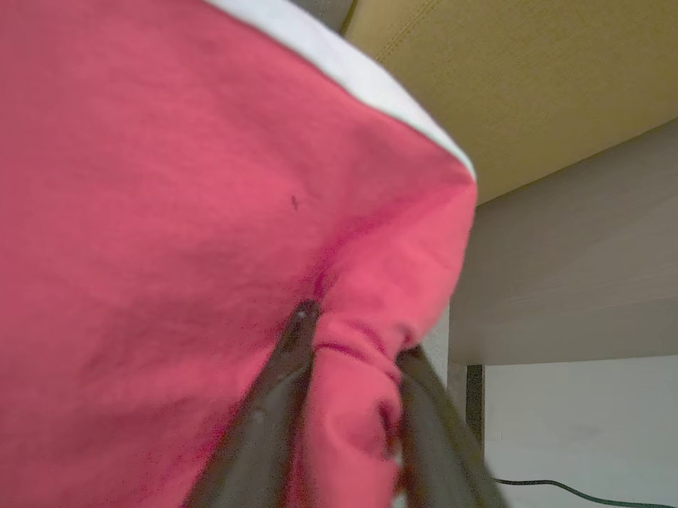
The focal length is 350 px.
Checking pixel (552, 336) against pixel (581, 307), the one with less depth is pixel (581, 307).
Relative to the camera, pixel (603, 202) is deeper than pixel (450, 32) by 7.9 cm.
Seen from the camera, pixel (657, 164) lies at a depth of 38.3 cm.
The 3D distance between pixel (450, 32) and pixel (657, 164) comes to 27.7 cm.
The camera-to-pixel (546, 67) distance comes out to 33.8 cm.
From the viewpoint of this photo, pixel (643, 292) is 35.1 cm away.
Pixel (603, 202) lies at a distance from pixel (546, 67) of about 18.6 cm.
